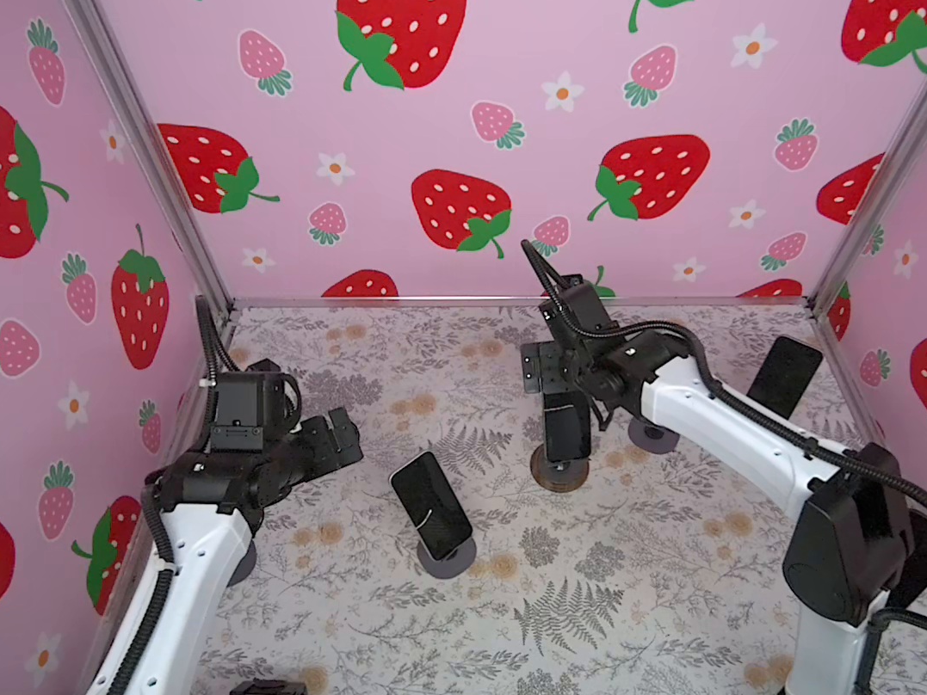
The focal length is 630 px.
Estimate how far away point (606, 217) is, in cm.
112.8
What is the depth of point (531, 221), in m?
1.14
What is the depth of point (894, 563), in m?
0.54
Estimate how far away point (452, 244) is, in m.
1.16
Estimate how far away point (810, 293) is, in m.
1.27
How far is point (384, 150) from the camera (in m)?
1.03
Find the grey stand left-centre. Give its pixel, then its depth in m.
(448, 567), 0.899 m
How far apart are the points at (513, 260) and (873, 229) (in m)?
0.64
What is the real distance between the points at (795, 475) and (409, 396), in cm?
70.7
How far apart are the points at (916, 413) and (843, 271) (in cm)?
32.4
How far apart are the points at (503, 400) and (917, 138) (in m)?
0.77
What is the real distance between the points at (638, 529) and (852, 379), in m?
0.56
